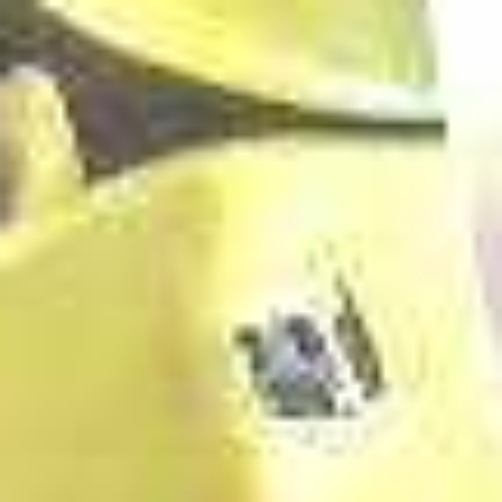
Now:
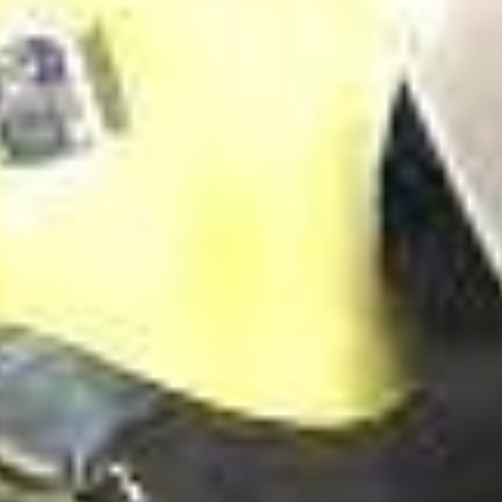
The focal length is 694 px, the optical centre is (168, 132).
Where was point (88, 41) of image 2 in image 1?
[342, 320]
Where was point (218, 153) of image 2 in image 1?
[471, 421]
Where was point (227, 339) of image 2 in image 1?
out of view
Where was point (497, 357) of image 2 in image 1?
out of view
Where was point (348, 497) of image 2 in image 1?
out of view
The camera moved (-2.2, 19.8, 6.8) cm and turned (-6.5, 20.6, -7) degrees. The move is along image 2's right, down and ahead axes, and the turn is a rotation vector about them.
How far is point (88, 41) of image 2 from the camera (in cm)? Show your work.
In image 1: (342, 320)
Lens distortion: too large to triangulate
Estimated depth ~ 63.2 cm
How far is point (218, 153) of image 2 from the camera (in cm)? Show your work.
In image 1: (471, 421)
Lens distortion: too large to triangulate
Estimated depth ~ 60.7 cm
